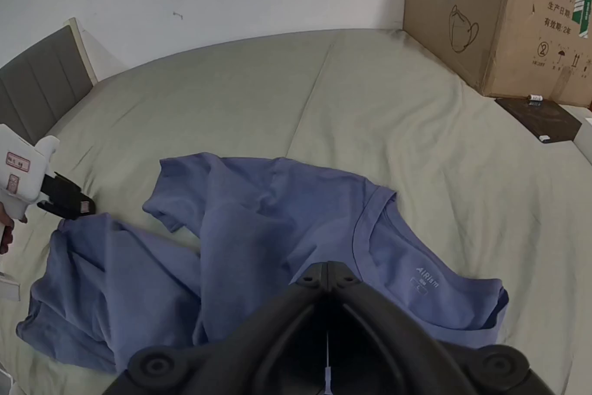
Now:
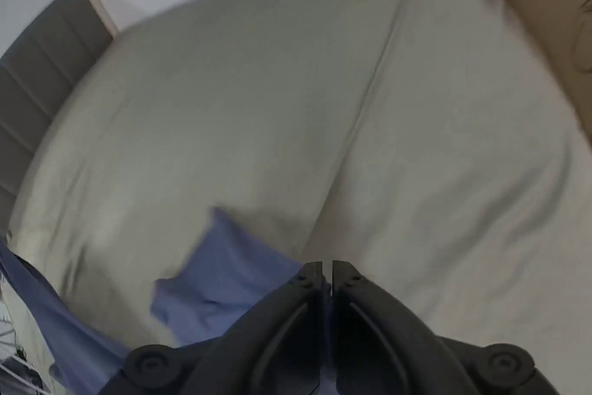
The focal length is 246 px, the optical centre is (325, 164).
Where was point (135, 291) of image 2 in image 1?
[144, 212]
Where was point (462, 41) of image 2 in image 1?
[374, 56]
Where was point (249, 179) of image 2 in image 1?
[244, 127]
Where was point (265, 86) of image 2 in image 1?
[246, 88]
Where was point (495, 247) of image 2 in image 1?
[412, 132]
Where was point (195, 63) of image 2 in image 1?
[187, 86]
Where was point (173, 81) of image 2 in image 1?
[170, 96]
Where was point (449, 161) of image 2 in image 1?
[371, 103]
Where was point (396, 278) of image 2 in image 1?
[351, 151]
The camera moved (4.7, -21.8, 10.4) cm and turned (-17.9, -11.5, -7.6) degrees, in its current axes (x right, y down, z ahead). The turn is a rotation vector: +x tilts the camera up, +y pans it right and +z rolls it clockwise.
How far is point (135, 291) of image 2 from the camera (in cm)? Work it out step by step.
Match in image 1: (144, 212)
Lens distortion: too large to triangulate
Depth by eye ≈ 22.1 cm
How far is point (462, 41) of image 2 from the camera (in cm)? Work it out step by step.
Match in image 1: (374, 56)
Lens distortion: too large to triangulate
Depth by eye ≈ 36.1 cm
